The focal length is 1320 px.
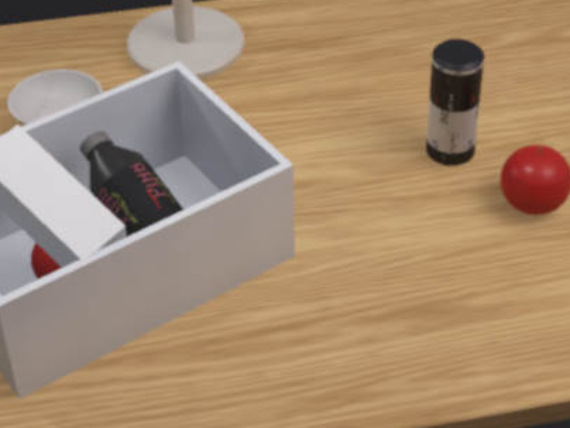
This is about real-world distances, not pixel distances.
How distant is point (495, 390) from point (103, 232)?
1.229 feet

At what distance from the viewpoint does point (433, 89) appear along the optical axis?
1.35m

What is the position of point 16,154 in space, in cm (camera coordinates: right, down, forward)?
(-23.8, -5.3, 118.3)

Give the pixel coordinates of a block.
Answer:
(47, 199)

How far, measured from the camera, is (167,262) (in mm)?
1201

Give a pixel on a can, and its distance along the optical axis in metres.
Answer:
(455,102), 1.341 metres

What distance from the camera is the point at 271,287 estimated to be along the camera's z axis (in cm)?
128.1

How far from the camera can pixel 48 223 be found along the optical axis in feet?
3.79

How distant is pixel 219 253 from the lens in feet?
4.06

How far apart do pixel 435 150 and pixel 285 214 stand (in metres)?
0.22

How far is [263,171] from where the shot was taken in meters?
1.27

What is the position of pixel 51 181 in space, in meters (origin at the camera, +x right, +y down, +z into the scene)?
(-0.205, -0.029, 1.174)

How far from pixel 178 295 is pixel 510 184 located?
350 millimetres

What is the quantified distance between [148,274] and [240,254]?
10.3 cm

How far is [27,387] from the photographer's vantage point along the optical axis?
1.19m

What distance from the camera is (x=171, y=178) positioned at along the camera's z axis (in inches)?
54.92

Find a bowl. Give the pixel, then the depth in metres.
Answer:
(51, 93), 1.496 metres

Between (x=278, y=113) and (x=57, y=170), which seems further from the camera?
(x=278, y=113)

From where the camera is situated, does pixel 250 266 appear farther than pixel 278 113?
No

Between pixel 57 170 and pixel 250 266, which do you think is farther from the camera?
pixel 250 266
